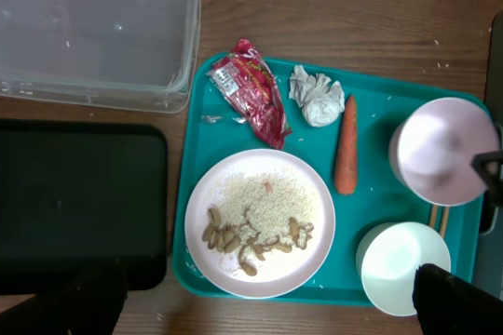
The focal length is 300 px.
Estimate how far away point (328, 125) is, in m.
0.399
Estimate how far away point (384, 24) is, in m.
0.412
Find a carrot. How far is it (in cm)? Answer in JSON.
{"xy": [346, 171], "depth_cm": 38.1}
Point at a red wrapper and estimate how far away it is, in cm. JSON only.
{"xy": [239, 73], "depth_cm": 36.8}
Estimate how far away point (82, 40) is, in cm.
35.4
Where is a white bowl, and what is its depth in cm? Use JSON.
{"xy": [403, 246], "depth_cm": 39.8}
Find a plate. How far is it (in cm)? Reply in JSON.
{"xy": [287, 269], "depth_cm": 39.1}
